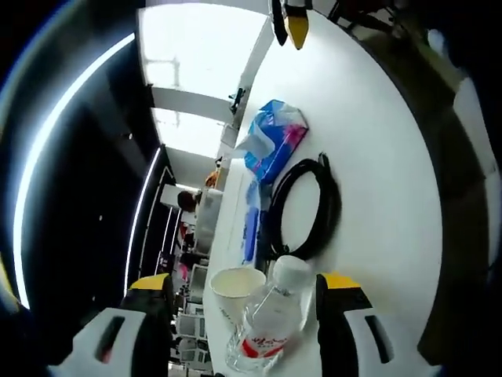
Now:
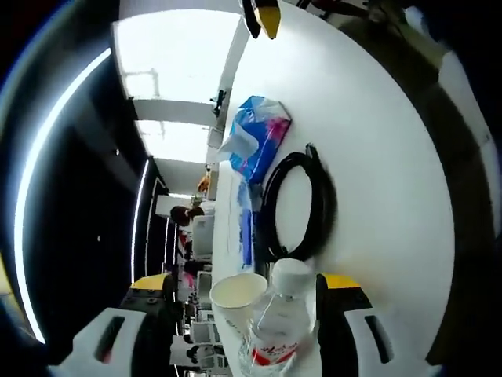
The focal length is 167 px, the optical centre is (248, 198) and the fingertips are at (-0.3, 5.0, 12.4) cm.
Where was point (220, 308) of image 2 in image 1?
[217, 296]
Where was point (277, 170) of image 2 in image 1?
[289, 173]
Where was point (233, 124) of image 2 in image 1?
[252, 124]
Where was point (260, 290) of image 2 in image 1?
[259, 283]
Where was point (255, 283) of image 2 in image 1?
[254, 277]
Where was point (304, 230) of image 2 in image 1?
[308, 232]
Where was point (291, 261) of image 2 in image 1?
[293, 259]
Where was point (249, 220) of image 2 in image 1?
[256, 218]
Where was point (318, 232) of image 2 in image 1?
[321, 235]
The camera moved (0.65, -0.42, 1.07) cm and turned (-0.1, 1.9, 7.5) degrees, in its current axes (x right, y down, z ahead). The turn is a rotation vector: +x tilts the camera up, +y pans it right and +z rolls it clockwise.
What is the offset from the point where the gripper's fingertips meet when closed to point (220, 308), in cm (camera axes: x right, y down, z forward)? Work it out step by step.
In image 1: (217, 296)
Lens distortion: too large to triangulate
Depth ≈ 15.3 cm
Right of the camera ≈ -3.2 cm
Down from the camera ≈ 12.0 cm
From the fingertips = (right, down, depth) - fingertips = (-3.2, 12.0, 15.3) - (-0.3, 5.0, 12.4) = (-2.9, 7.0, 2.9) cm
Between the fingers? no
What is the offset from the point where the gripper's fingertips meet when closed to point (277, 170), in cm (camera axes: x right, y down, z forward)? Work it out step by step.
In image 1: (289, 173)
Lens distortion: small
With the camera's turn undone = (289, 173) rotated by (0.1, -1.9, -7.5) degrees = (280, 168)
Disparity in x = 280 - 277 = 3 px, too small to triangulate
Depth ≈ 21.8 cm
Right of the camera ≈ 3.8 cm
Down from the camera ≈ -3.9 cm
From the fingertips = (right, down, depth) - fingertips = (3.8, -3.9, 21.8) - (-0.3, 5.0, 12.4) = (4.1, -8.9, 9.4) cm
Between the fingers? no
